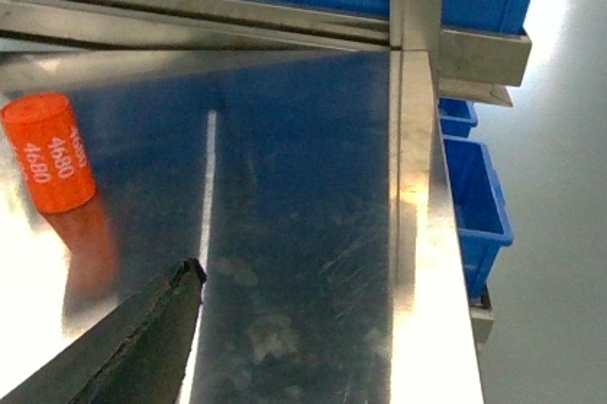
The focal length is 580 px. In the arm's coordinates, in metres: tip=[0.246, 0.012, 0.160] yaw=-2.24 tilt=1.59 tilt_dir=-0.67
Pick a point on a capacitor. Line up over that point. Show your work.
Capacitor: pixel (48, 152)
Spot straight below the gripper: below the image
Error right in the image ~ -0.256 m
Error up in the image ~ 0.293 m
Image right, in the arm's axes = (cos(yaw), sin(yaw)) = (cos(-2.24), sin(-2.24)) = (-0.620, -0.784)
Image up, in the arm's axes = (-sin(yaw), cos(yaw)) = (0.784, -0.620)
Move = error right * image right + error up * image up = -0.256 * (-0.620, -0.784) + 0.293 * (0.784, -0.620) = (0.388, 0.019) m
Target = tip + move = (0.246, 0.012) + (0.388, 0.019) = (0.634, 0.031) m
Distance to move = sqrt(0.388**2 + 0.019**2) = 0.388 m
Lined up already (within 0.02 m)? 0.388 >= 0.02, so no
